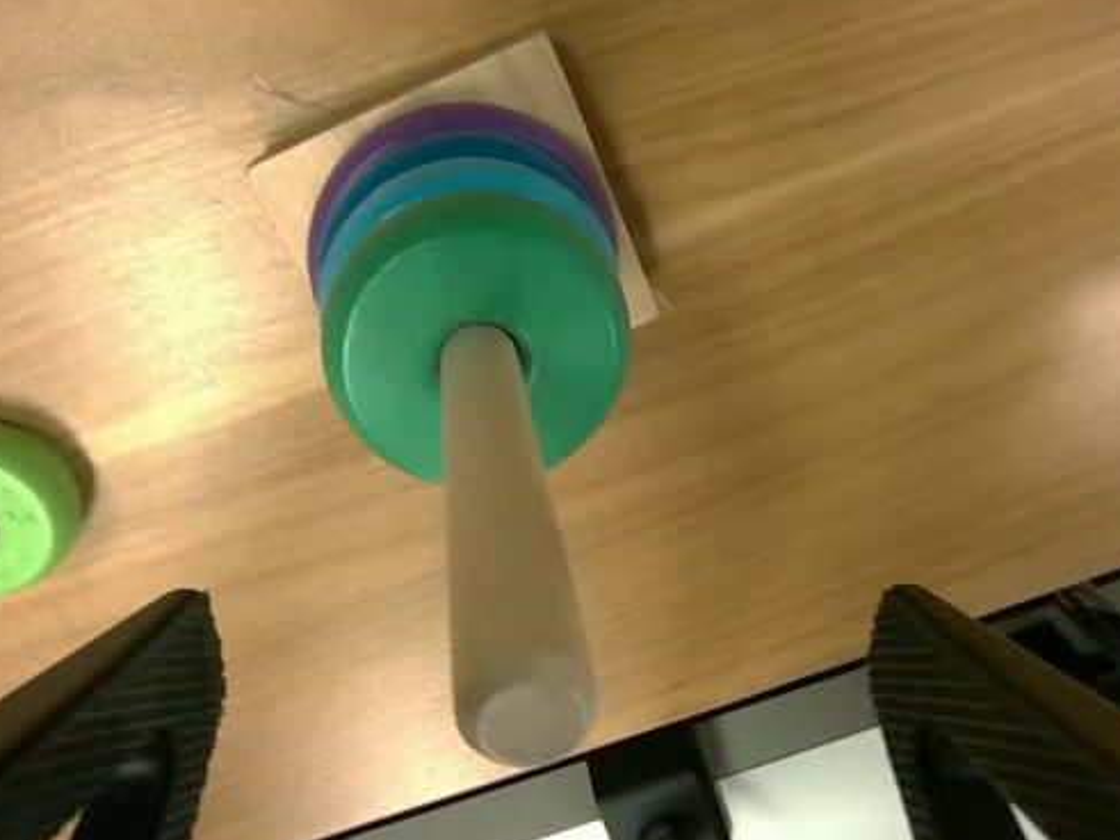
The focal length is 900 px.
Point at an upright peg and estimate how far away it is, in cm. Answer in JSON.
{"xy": [512, 555], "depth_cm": 9.8}
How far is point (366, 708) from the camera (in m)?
0.317
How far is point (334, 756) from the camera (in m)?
0.324
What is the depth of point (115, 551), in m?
0.282
